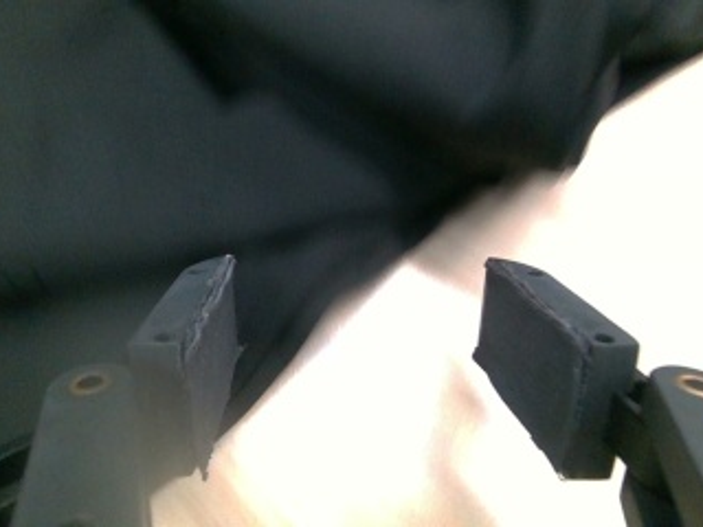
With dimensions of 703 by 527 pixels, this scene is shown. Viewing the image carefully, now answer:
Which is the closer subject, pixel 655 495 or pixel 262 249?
pixel 655 495

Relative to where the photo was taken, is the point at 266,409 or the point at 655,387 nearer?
the point at 655,387

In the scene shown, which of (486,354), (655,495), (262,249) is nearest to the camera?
(655,495)

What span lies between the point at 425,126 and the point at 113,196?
0.315ft

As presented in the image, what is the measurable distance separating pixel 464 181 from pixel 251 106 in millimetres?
75

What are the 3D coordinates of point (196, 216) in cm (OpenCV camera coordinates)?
(-4.8, -1.5, 14.4)

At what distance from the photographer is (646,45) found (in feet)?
0.59

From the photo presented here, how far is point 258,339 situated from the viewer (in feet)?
0.41

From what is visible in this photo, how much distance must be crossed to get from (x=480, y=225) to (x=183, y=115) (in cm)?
10.4

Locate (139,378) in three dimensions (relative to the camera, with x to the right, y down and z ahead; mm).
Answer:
(-30, 17, 66)

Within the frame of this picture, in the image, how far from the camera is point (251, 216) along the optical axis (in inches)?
5.65

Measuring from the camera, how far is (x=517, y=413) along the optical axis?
0.09 m

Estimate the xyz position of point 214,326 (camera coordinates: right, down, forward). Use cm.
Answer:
(-2.5, 1.1, 8.4)

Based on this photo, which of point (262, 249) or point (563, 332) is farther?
point (262, 249)

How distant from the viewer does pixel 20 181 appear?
0.459ft

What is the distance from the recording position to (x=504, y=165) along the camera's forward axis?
0.16 metres

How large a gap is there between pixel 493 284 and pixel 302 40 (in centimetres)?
8.1

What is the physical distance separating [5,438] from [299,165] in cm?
11.3

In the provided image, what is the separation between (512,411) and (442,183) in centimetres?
8.7

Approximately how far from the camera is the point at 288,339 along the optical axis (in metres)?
0.13

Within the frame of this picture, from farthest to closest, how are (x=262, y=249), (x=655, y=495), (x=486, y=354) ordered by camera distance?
(x=262, y=249)
(x=486, y=354)
(x=655, y=495)

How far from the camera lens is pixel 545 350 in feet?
0.27

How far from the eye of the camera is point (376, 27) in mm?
122
